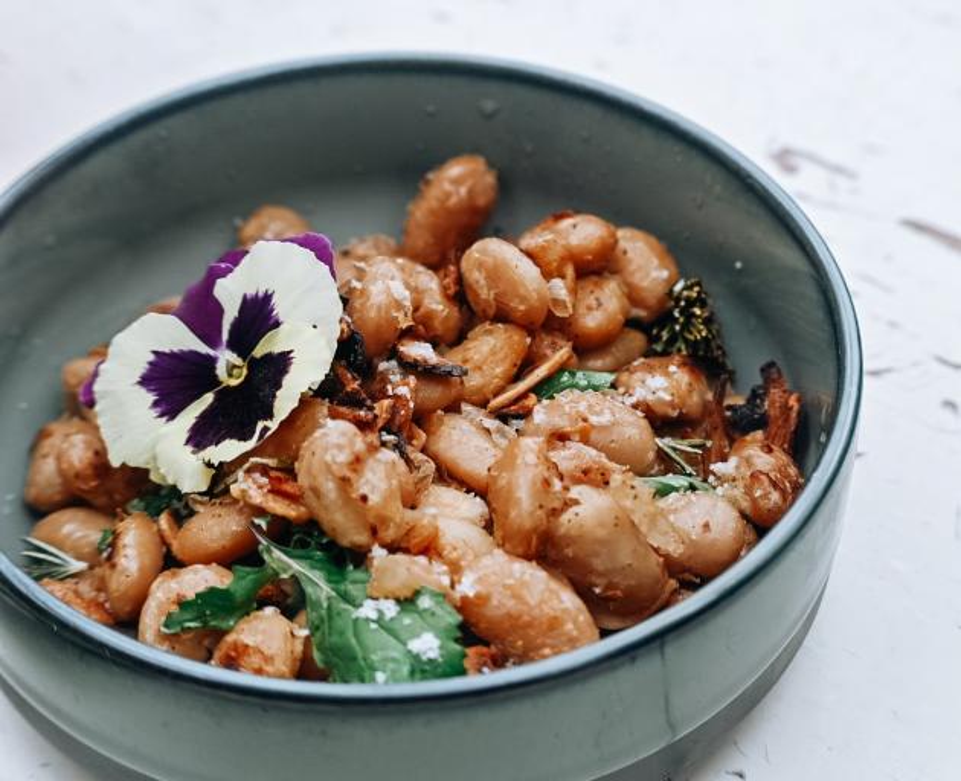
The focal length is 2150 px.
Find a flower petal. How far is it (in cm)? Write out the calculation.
Pixel: (128, 391)
Endpoints: (115, 464), (156, 314)
Size in pixels = √((156 - 115)² + (464 - 314)²) = 156 px
True size ≈ 2.8 cm
Distance from the camera = focal length · true size / size in pixels = 2150 · 2.8 / 156 = 38.6 cm
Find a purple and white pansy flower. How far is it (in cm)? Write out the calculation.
Pixel: (220, 362)
Endpoints: (113, 462), (333, 255)
Size in pixels = √((333 - 113)² + (462 - 255)²) = 302 px
True size ≈ 5.5 cm
Distance from the camera = focal length · true size / size in pixels = 2150 · 5.5 / 302 = 39.2 cm
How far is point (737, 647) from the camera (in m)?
0.347
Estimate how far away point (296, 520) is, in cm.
36.1
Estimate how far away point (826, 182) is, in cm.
51.3
